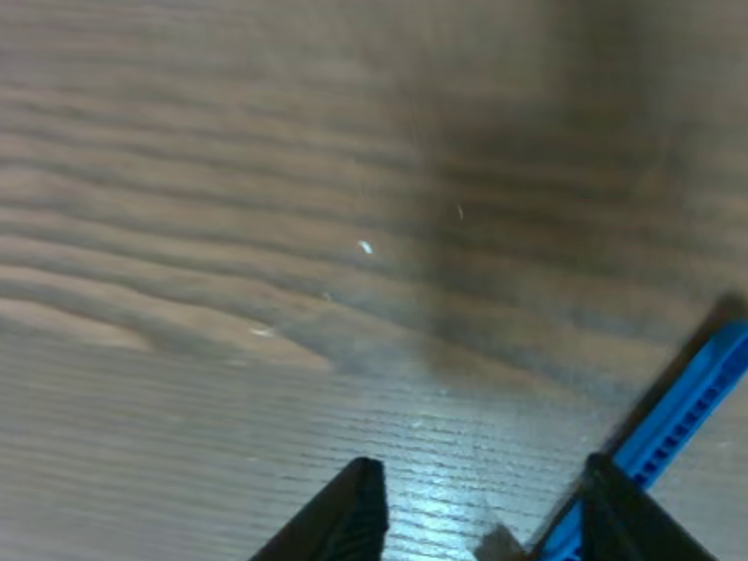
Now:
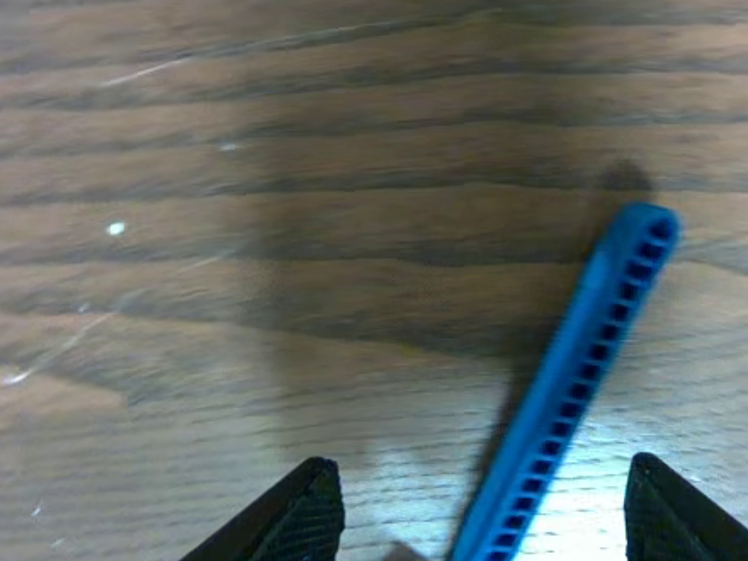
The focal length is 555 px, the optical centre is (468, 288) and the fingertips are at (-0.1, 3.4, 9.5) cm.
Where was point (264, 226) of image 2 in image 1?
[468, 272]
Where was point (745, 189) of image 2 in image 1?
out of view
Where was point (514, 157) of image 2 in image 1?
[657, 268]
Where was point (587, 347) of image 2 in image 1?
[682, 414]
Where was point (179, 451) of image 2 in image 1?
[360, 415]
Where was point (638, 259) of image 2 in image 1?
[732, 361]
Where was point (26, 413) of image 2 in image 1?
[260, 360]
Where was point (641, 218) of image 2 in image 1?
[742, 333]
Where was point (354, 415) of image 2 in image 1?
[495, 421]
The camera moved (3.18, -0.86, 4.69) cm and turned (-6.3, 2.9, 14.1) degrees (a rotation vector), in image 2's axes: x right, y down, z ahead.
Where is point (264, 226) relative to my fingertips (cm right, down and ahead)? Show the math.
Same point in image 1: (468, 272)
Lens distortion: small
Without the rotation = (468, 272) rotated by (6.3, -2.9, -14.1) degrees = (429, 215)
Shift in x = 429 - 264 = 165 px
Pixels from centre = 429 - 468 = -39 px
Depth = (focal length * move right - pixels from centre * move ahead) / shift = (555 * 3.18 - (-39) * 4.69) / 165 = (1764.9 - (-182.91)) / 165 = 1947.81 / 165 = 11.8 cm
Right of the camera = (x - centre x) * depth / focal length = (264 - 468) * 11.8 / 555 = -4.3 cm
Down from the camera = (y - centre y) * depth / focal length = (226 - 288) * 11.8 / 555 = -1.3 cm
From the fingertips = (right, down, depth) - fingertips = (-4.3, -1.3, 11.8) - (-0.1, 3.4, 9.5) = (-4.2, -4.7, 2.3) cm
Is that point where the fingertips would close? no
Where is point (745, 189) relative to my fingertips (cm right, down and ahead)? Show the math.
Same point in image 1: out of view, so can't triangulate
Estimated depth ≈ 11.3 cm
Right of the camera = (x - centre x) * depth / focal length = (745 - 468) * 11.3 / 555 = 5.6 cm
Down from the camera = (y - centre y) * depth / focal length = (189 - 288) * 11.3 / 555 = -2.0 cm
From the fingertips = (right, down, depth) - fingertips = (5.6, -2.0, 11.3) - (-0.1, 3.4, 9.5) = (5.7, -5.4, 1.8) cm
Is that point where the fingertips would close? no
